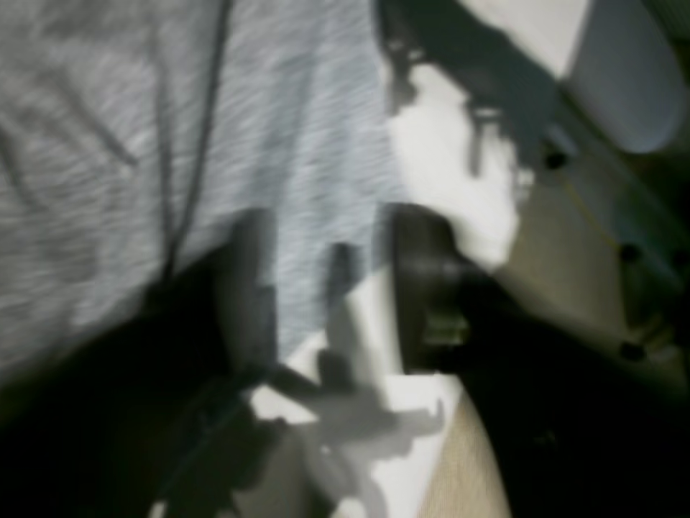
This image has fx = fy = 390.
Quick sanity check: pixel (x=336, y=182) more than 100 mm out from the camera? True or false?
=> True
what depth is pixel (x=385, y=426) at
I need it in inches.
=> Approx. 7.4 in
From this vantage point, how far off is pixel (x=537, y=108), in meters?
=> Approx. 0.295 m
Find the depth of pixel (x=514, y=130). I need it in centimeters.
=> Approx. 28.1 cm
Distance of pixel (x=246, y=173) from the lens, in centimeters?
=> Approx. 18.2 cm
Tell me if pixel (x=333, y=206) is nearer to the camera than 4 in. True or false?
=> False
